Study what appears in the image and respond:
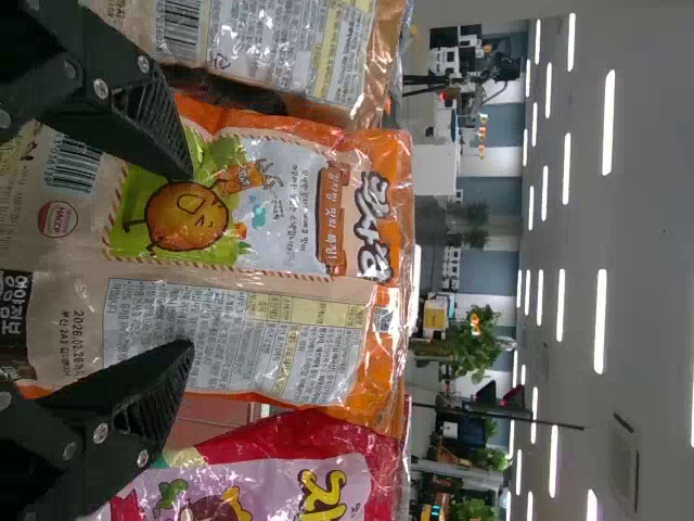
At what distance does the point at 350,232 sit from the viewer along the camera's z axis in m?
0.198

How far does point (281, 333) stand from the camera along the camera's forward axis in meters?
0.182

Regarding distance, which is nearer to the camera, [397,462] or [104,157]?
[104,157]

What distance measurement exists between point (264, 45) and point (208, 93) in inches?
1.44

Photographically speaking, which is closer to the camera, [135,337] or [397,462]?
[135,337]

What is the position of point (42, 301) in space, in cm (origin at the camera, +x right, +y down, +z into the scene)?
(-11.5, 1.6, 15.8)

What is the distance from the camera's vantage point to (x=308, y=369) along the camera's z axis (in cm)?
18.9

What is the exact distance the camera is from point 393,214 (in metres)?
0.209

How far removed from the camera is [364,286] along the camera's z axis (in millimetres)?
197

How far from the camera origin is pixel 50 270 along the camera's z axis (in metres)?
0.159

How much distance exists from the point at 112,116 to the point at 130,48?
19 mm

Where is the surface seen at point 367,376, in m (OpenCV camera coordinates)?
(0.007, 0.057, 0.205)

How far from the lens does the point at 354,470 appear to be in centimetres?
21.9

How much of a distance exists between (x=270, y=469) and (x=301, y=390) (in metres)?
0.047

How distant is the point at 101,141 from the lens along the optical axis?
130 mm

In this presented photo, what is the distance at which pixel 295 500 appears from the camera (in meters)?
0.203

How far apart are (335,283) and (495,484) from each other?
4797mm

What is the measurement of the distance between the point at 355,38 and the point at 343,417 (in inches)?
7.38

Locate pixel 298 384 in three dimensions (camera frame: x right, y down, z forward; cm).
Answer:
(-2.4, 5.6, 19.0)
